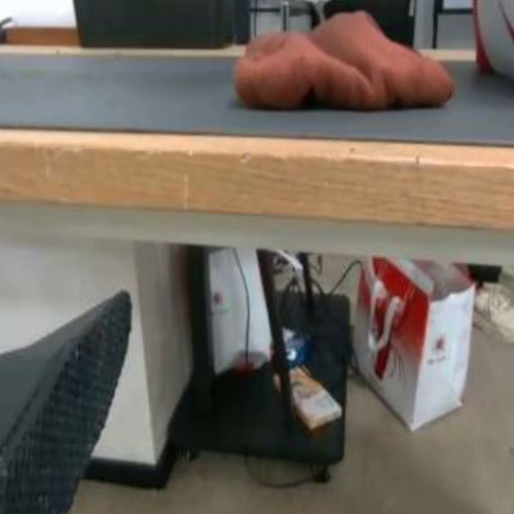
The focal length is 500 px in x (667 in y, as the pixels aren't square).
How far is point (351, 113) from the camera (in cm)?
28.4
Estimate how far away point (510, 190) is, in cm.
20.7
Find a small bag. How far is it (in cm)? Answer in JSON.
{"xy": [412, 332], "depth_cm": 133.1}
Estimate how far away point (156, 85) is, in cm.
38.7
